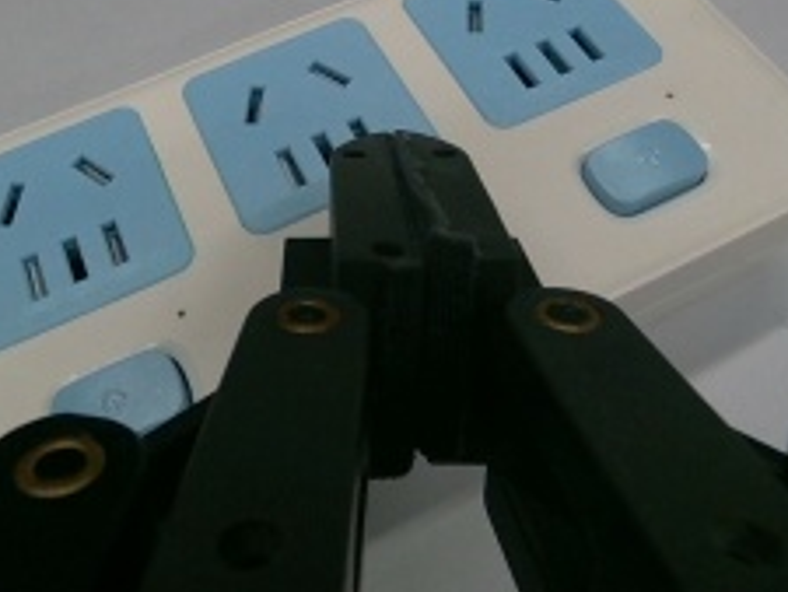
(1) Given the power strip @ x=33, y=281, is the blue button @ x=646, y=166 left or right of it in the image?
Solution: Right.
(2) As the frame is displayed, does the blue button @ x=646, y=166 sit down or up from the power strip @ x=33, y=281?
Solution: Up.
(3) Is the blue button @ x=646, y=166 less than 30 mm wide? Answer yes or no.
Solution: Yes.
